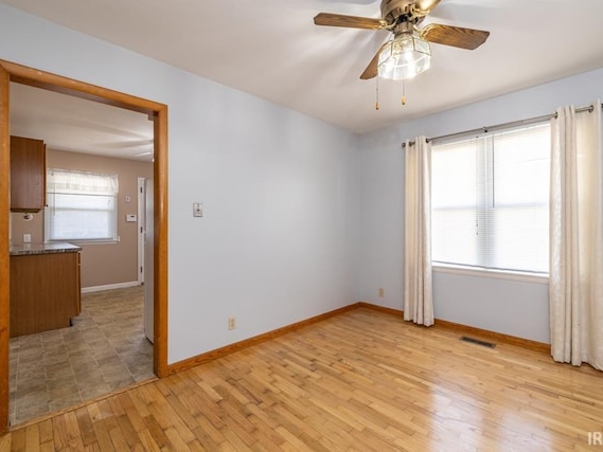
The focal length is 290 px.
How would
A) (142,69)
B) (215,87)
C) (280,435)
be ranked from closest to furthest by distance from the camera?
(280,435)
(142,69)
(215,87)

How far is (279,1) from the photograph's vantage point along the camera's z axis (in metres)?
1.75

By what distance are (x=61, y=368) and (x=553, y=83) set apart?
5276 millimetres

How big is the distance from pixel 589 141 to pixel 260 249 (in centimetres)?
324

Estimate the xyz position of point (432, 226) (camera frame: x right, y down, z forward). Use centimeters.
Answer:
(169, 0, 370)

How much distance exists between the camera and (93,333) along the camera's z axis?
3.36 m

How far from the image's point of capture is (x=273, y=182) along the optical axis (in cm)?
329

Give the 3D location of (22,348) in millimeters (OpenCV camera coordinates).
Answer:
(-2880, 1269, 2948)

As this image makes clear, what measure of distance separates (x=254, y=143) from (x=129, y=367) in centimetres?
245

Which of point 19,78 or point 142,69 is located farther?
point 142,69

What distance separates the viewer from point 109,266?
221 inches

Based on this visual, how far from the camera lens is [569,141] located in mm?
2622

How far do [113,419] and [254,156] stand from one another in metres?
2.48

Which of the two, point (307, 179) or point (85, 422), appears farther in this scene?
point (307, 179)

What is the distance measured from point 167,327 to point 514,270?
348cm

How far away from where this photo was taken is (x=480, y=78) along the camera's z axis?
8.89 ft

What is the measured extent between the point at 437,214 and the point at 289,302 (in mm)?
2158

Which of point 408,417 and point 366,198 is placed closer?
point 408,417

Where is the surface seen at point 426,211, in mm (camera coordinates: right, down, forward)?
(1540, -184, 3548)

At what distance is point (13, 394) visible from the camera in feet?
6.94

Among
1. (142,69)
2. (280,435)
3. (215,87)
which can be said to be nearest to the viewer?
(280,435)

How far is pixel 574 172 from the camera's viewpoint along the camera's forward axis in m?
2.59

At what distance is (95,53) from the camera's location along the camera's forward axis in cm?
209
